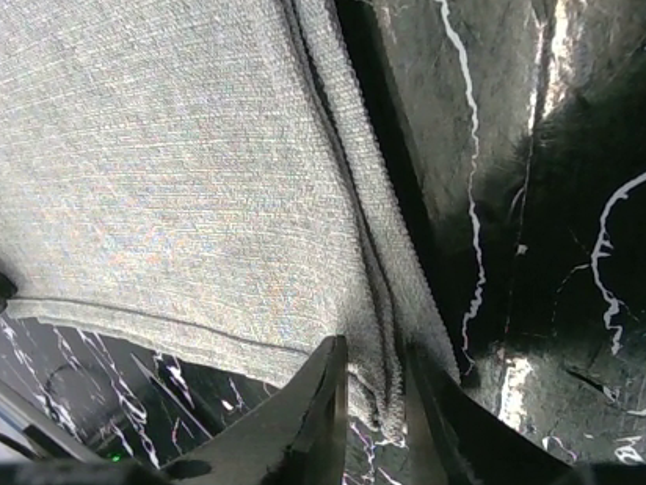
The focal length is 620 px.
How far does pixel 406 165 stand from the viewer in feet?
0.40

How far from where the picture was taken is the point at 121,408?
1.171 ft

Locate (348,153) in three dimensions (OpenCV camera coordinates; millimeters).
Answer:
(5, -18, 124)

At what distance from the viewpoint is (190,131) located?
0.15m

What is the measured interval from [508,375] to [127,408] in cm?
27.1

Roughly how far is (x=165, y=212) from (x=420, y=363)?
0.10 m

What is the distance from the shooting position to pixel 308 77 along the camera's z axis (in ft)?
0.39

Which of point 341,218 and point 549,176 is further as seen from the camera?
point 341,218

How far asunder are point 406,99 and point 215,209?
0.234 feet

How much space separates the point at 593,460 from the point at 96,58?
0.16 meters

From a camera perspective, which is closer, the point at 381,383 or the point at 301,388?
the point at 301,388

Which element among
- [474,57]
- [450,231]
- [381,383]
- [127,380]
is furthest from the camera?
[127,380]

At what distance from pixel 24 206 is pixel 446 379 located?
202mm

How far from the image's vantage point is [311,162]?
131 mm

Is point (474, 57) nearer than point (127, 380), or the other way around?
point (474, 57)

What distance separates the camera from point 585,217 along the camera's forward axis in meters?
0.10

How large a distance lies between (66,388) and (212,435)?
17.7 centimetres

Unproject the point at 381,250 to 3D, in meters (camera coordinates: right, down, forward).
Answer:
(0.013, 0.002, 0.133)

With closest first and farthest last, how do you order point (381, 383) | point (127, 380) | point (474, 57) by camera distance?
point (474, 57) < point (381, 383) < point (127, 380)

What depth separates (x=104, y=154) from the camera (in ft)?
0.63

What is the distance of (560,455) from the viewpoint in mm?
136

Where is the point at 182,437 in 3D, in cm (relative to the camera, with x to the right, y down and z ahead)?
(-7.1, 9.8, 31.2)

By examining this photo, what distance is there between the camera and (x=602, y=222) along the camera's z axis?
100 mm
